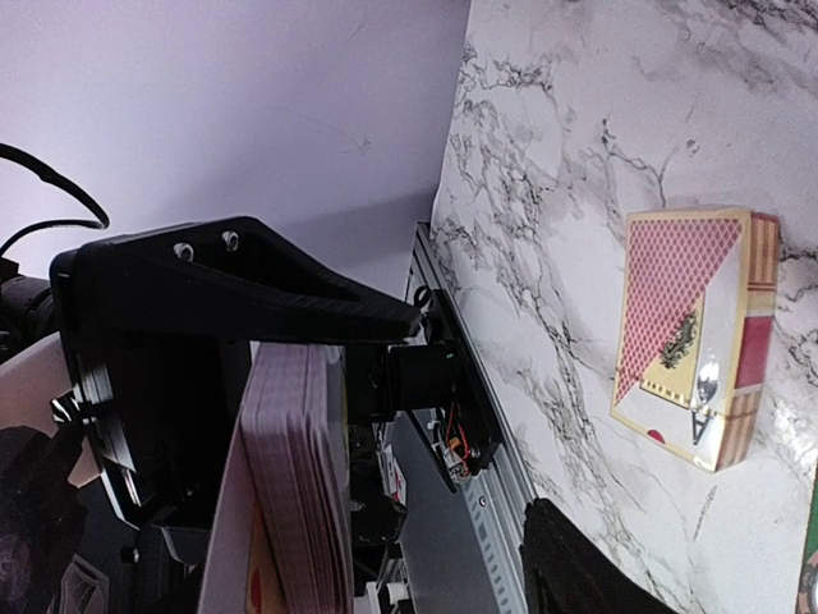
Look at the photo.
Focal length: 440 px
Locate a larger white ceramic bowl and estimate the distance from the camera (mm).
Larger white ceramic bowl not visible
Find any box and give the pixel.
(697,333)
